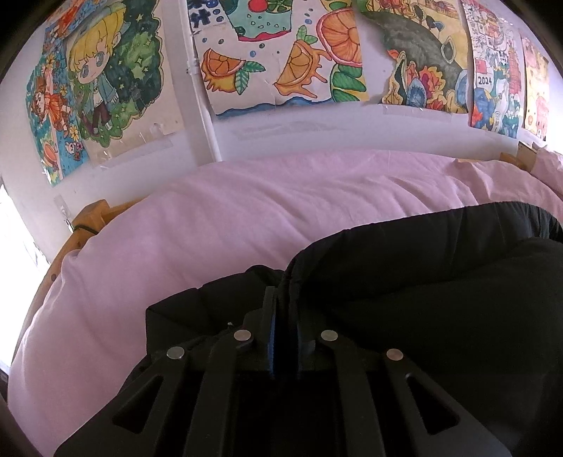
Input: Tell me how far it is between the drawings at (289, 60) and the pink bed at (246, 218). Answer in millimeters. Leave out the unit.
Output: 259
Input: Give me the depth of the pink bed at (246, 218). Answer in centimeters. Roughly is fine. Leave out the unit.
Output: 20
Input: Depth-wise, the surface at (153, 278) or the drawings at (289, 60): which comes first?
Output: surface at (153, 278)
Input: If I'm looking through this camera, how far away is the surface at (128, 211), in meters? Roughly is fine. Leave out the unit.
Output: 0.23
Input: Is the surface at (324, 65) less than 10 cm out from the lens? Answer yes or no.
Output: no
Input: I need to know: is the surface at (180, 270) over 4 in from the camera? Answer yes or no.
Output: yes
